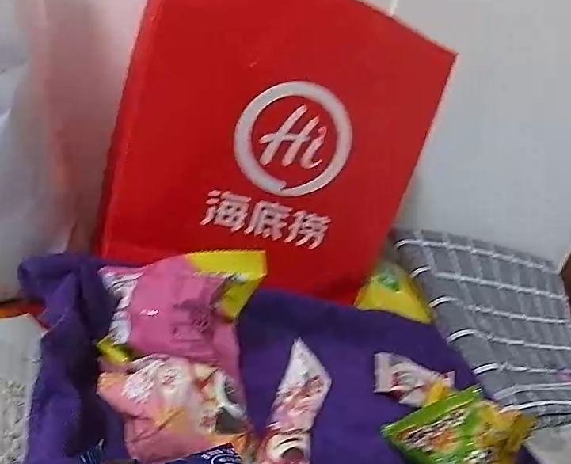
Operator: the depth at pixel [405, 86]?
[A] 0.09 meters
[B] 0.36 meters
[C] 0.05 meters
[D] 0.18 meters
Robot: B
Operator: Pixel [496, 196] is how far from the camera?
[A] 0.13 meters
[B] 0.06 meters
[C] 0.27 meters
[D] 0.59 meters
Robot: D
Operator: Could you work out the distance between pixel [174, 290] and pixel [496, 196]?
[A] 0.23 meters
[B] 0.48 meters
[C] 0.11 meters
Robot: B
Operator: How far does the camera sit from pixel [483, 336]?
[A] 0.08 meters
[B] 0.45 meters
[C] 0.14 meters
[D] 0.25 meters
Robot: B
